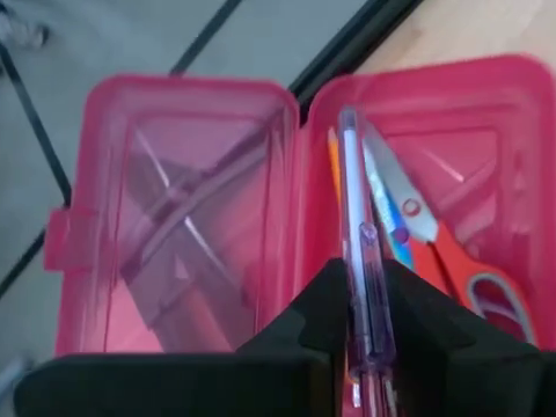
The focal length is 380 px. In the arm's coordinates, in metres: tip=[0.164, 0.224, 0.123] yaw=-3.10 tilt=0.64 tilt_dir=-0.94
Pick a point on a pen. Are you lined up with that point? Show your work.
Pen: at (365, 266)
Spot straight below the gripper: (365, 277)
Offset right in the picture ≈ 0.003 m
Offset up in the picture ≈ 0.003 m
Picture right, in the arm's axes = (cos(yaw), sin(yaw)) = (cos(-3.10), sin(-3.10)) = (-0.999, -0.042)
Picture up, in the arm's axes = (-sin(yaw), cos(yaw)) = (0.042, -0.999)
Move = offset right · picture right + offset up · picture up = 0.003 · (-0.999, -0.042) + 0.003 · (0.042, -0.999) = (-0.003, -0.003) m
New position = tip + move = (0.164, 0.224) + (-0.003, -0.003) = (0.161, 0.221) m
Length of the move = √((-0.003)² + (-0.003)²) = 0.004 m
Lined up (within 0.02 m)? 0.004 < 0.02, so yes
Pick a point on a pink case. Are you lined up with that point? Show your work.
Pink case: at (536, 174)
Spot straight below the gripper: (365, 277)
Offset right in the picture ≈ 0.062 m
Offset up in the picture ≈ 0.056 m
Picture right, in the arm's axes = (cos(yaw), sin(yaw)) = (cos(-3.10), sin(-3.10)) = (-0.999, -0.042)
Picture up, in the arm's axes = (-sin(yaw), cos(yaw)) = (0.042, -0.999)
Move = offset right · picture right + offset up · picture up = 0.062 · (-0.999, -0.042) + 0.056 · (0.042, -0.999) = (-0.060, -0.059) m
New position = tip + move = (0.164, 0.224) + (-0.060, -0.059) = (0.104, 0.165) m
Length of the move = √((-0.060)² + (-0.059)²) = 0.084 m
Lined up (within 0.02 m)? 0.084 ≥ 0.02, so no
